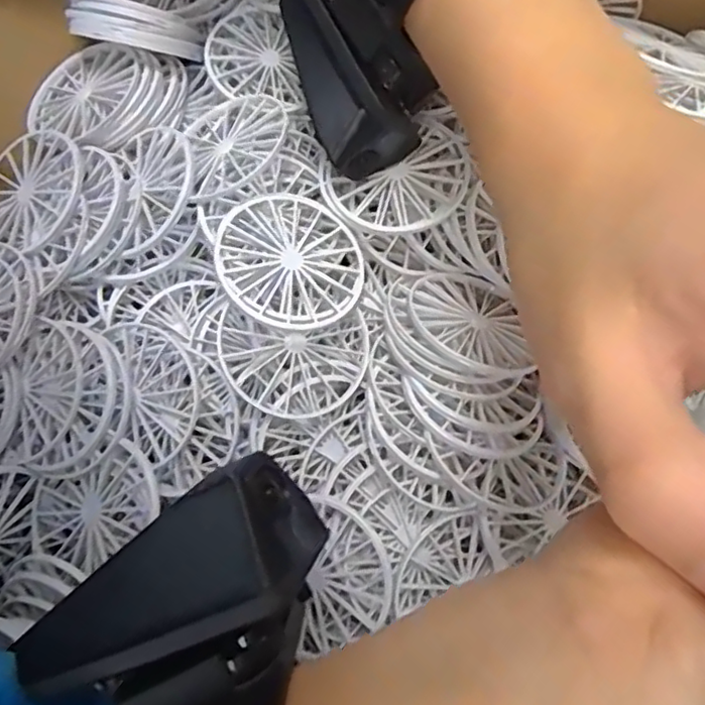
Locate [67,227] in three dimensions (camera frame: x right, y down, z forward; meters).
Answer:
(-0.102, -0.045, 0.217)

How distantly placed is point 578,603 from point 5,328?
0.648 ft

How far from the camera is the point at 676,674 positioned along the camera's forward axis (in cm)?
8.9

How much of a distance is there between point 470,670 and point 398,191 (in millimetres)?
159

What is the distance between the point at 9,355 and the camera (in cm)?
20.8

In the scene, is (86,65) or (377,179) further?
(86,65)

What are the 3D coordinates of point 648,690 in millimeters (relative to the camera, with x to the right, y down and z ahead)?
(43, 49, 90)

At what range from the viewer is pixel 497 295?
0.231 meters

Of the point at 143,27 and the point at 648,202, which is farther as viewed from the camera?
the point at 143,27

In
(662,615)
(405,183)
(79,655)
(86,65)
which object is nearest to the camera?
(662,615)

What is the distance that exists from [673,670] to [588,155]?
9.6 cm

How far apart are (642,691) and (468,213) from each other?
6.60 inches

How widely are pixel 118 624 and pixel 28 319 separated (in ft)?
0.394

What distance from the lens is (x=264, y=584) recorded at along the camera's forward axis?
11.8cm

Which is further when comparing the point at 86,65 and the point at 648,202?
the point at 86,65

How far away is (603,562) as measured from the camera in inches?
4.13

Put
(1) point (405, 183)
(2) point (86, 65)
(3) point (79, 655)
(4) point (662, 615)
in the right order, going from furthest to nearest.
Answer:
1. (2) point (86, 65)
2. (1) point (405, 183)
3. (3) point (79, 655)
4. (4) point (662, 615)

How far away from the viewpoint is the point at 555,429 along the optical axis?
215 mm

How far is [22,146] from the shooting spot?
235mm

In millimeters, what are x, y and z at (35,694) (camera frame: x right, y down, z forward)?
(-70, 75, 136)

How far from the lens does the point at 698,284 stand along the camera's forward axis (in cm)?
9.8

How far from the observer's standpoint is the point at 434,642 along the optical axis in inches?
4.64

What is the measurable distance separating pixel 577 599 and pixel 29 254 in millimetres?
204
